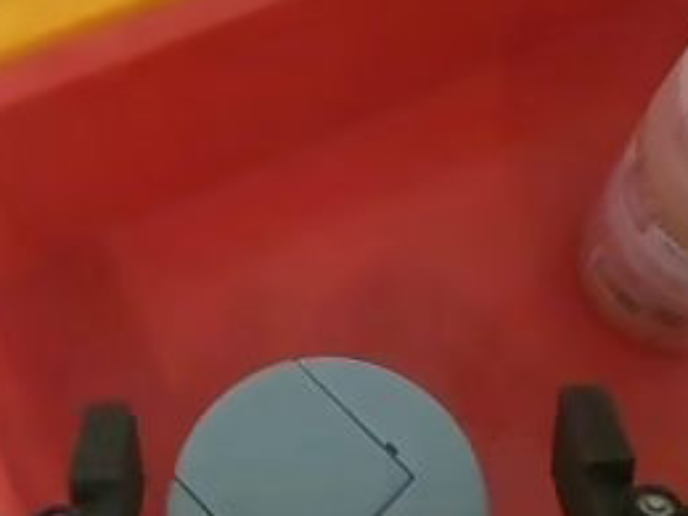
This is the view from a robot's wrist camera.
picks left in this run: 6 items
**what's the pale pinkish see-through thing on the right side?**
It looks like a bottle or jar, partly cut off by the edge of the photo.

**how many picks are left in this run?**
6 items

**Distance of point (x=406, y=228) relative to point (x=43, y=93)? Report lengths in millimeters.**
101 mm

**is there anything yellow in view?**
Yes, there's a yellow strip in the top left corner.

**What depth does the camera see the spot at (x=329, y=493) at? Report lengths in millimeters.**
166 mm

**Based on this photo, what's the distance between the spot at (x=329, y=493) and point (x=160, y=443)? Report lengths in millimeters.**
83 mm

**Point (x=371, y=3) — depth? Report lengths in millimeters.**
226 mm

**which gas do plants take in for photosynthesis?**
carbon dioxide

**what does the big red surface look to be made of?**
It looks like smooth plastic.

